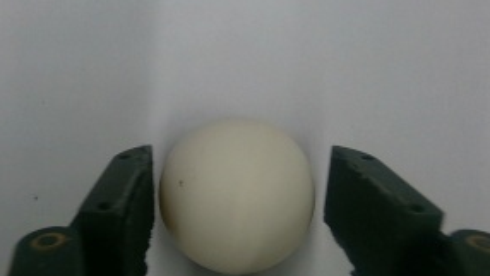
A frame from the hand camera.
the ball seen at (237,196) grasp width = 34 millimeters
